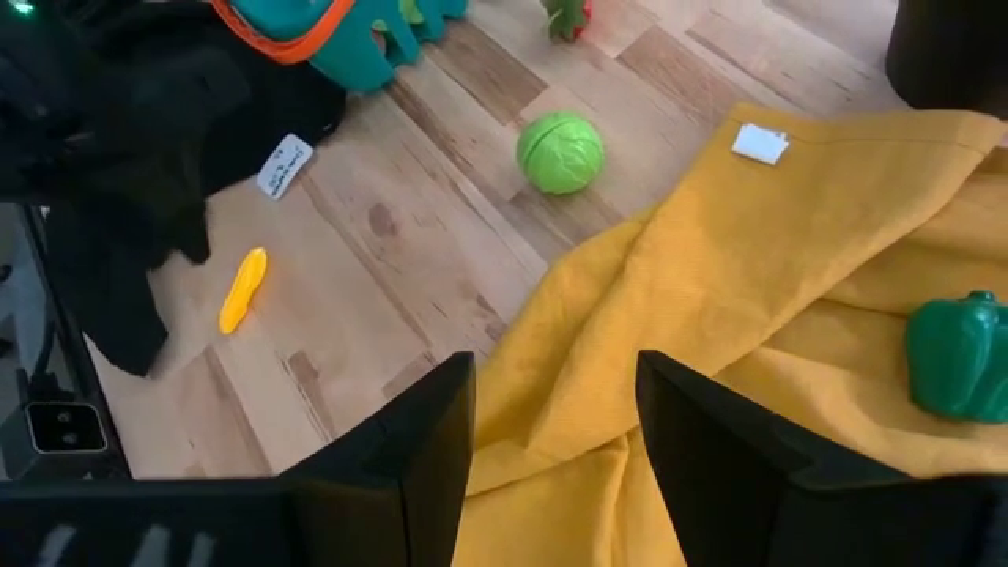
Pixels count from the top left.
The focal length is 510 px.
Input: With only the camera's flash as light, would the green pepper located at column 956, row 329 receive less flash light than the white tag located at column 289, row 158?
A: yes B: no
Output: B: no
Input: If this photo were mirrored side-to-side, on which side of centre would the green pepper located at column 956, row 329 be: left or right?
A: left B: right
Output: A: left
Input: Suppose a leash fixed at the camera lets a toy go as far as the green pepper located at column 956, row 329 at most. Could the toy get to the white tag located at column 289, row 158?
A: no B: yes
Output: A: no
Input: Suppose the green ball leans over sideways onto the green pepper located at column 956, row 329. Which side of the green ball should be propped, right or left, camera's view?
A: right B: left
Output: A: right
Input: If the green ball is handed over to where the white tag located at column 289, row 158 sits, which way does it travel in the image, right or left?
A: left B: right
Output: A: left
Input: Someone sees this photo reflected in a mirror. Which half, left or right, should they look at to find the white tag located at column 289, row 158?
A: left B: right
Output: B: right
